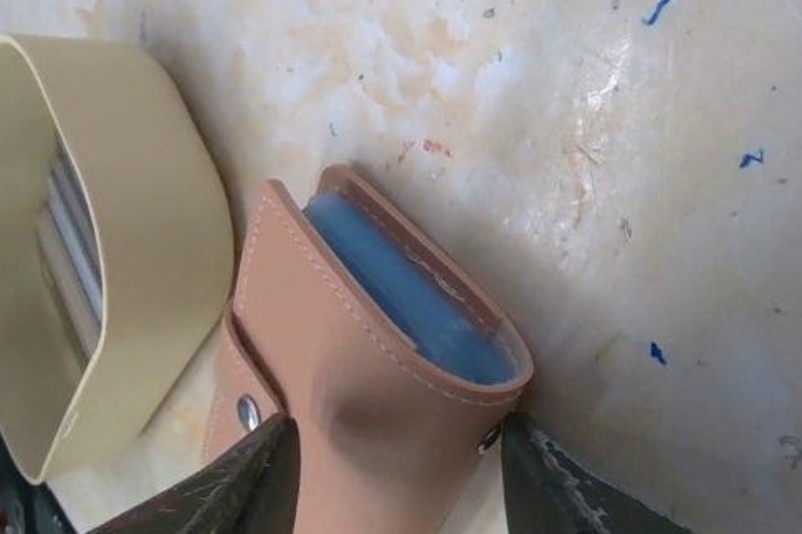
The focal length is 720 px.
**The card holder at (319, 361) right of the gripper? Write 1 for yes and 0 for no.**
0

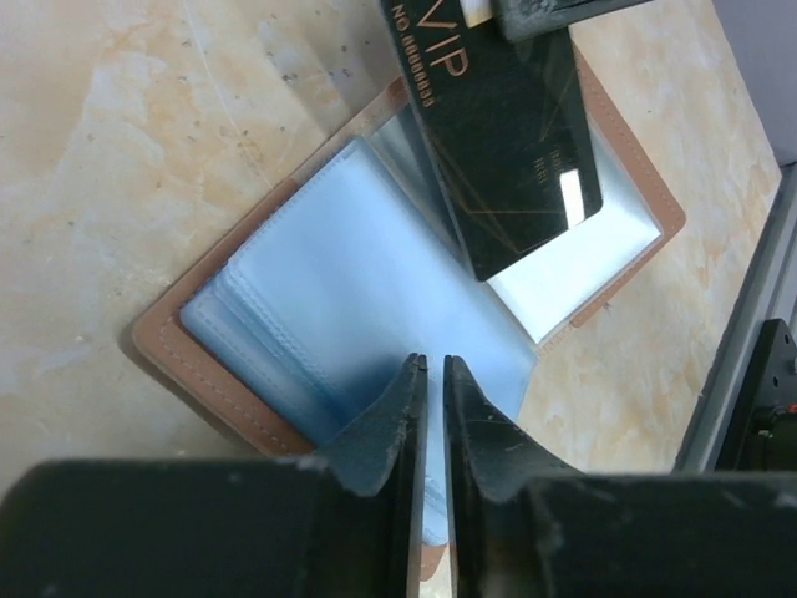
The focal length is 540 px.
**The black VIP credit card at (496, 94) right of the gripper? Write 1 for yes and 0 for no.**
1

